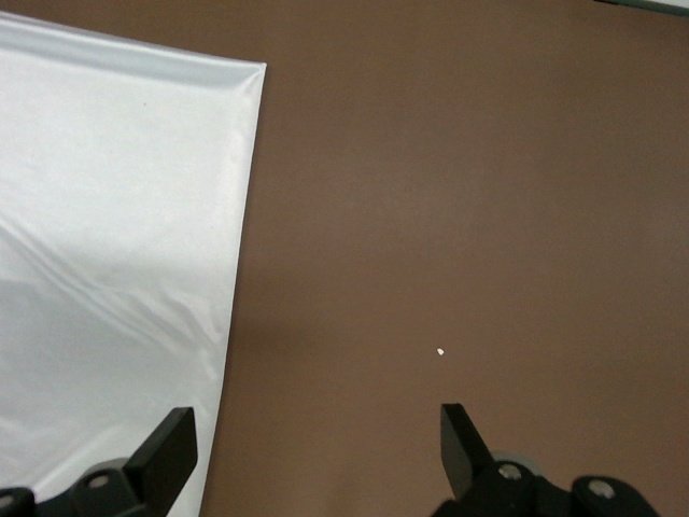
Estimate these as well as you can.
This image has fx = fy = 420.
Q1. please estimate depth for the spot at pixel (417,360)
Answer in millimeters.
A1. 598mm

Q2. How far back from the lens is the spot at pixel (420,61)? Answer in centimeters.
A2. 57cm

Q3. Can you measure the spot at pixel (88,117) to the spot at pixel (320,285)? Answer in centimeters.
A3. 38cm

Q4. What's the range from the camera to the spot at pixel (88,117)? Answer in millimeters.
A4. 543mm

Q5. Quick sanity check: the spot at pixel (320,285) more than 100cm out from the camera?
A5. no

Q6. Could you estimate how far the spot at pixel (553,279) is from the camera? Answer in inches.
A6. 24in

